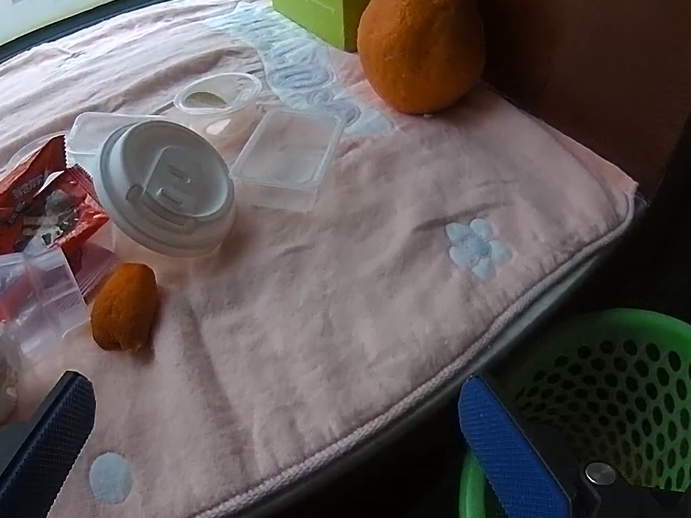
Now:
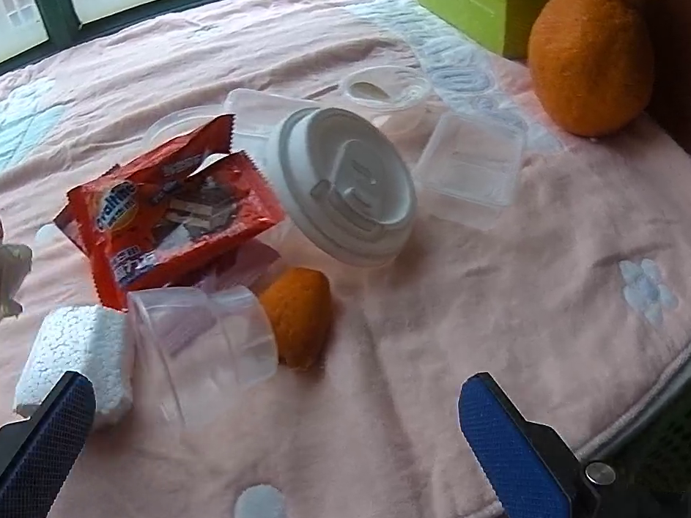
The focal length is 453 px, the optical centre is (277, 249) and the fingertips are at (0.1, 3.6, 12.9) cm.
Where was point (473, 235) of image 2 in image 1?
[292, 218]
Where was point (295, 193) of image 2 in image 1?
[114, 199]
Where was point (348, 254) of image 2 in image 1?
[168, 247]
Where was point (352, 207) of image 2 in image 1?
[163, 206]
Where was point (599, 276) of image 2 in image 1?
[420, 240]
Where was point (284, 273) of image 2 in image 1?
[116, 270]
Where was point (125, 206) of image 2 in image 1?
out of view
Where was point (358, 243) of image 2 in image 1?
[175, 237]
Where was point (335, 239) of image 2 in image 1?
[153, 235]
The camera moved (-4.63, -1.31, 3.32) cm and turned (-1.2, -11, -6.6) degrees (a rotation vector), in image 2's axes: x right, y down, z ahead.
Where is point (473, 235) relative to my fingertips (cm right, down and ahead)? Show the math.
Match in image 1: (292, 218)
Lens distortion: too large to triangulate
Estimated depth ≈ 24.0 cm
Right of the camera ≈ 11.2 cm
Down from the camera ≈ -0.8 cm
From the fingertips = (right, down, depth) - fingertips = (11.2, -0.8, 24.0) - (0.1, 3.6, 12.9) = (11.1, -4.4, 11.1) cm
Between the fingers? no
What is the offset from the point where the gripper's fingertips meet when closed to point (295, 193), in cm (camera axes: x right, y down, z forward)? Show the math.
Match in image 1: (114, 199)
Lens distortion: too large to triangulate
Estimated depth ≈ 20.7 cm
Right of the camera = (x - centre x) · depth / focal length = (295 - 277) · 20.7 / 453 = 0.8 cm
Down from the camera = (y - centre y) · depth / focal length = (193 - 249) · 20.7 / 453 = -2.6 cm
From the fingertips = (right, down, depth) - fingertips = (0.8, -2.6, 20.7) - (0.1, 3.6, 12.9) = (0.7, -6.2, 7.8) cm
Between the fingers? no
